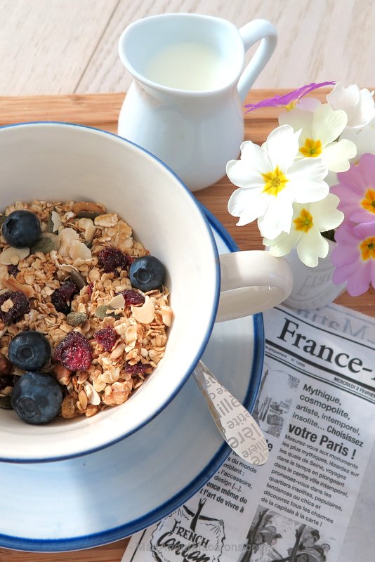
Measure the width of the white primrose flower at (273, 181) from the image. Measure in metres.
I'd say 0.038 metres.
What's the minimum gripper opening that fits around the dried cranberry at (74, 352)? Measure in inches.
Somewhere near 0.5 inches.
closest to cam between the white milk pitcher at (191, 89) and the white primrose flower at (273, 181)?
It looks like the white primrose flower is nearer.
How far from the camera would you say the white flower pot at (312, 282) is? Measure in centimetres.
35.9 centimetres or so.
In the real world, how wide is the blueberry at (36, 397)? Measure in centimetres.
Somewhere near 1.9 centimetres.
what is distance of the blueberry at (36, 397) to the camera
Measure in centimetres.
29.9 centimetres from the camera.
